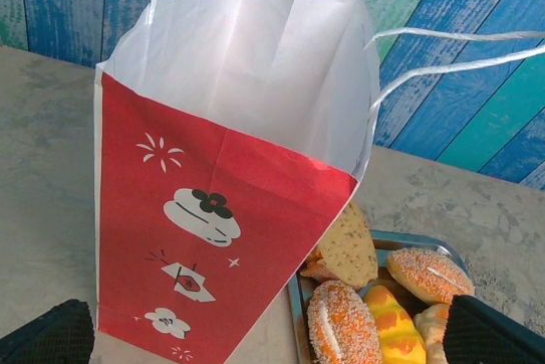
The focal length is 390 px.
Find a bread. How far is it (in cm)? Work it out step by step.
Position in the image: (342, 333)
Edges: (316, 355), (376, 329)
Apparent size = √((376 - 316)² + (355 - 329)²) = 65 px
Real size ≈ 6.0 cm
Distance from the camera = focal length · real size / apparent size = 390 · 6.0 / 65 = 36.0 cm
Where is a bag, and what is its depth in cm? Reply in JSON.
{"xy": [238, 97], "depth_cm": 36.3}
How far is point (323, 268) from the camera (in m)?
0.424
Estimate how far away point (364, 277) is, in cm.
43.4
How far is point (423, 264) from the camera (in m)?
0.442
